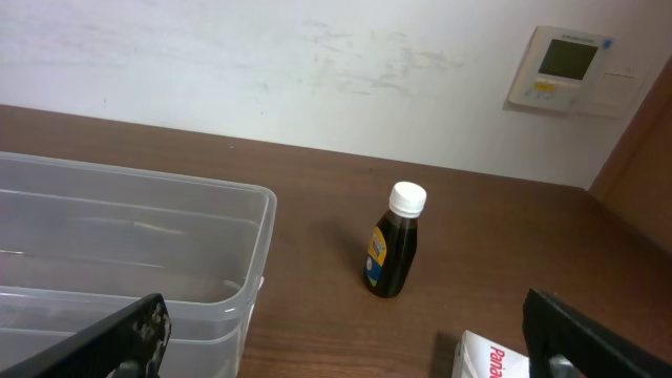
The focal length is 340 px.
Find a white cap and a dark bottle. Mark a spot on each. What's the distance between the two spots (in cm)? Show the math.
White cap: at (410, 194), depth ≈ 29.4 cm
Dark bottle: at (393, 243), depth ≈ 30.8 cm
Offset across the image ≈ 4.6 cm
Depth offset = 30.8 − 29.4 = 1.4 cm
Distance = √(offset across the image² + depth offset²) = √(4.6² + 1.4²) = 4.8 cm
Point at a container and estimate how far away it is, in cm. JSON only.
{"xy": [118, 234], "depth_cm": 29.6}
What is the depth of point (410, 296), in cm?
34.5
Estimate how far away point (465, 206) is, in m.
0.547
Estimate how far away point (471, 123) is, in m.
0.632
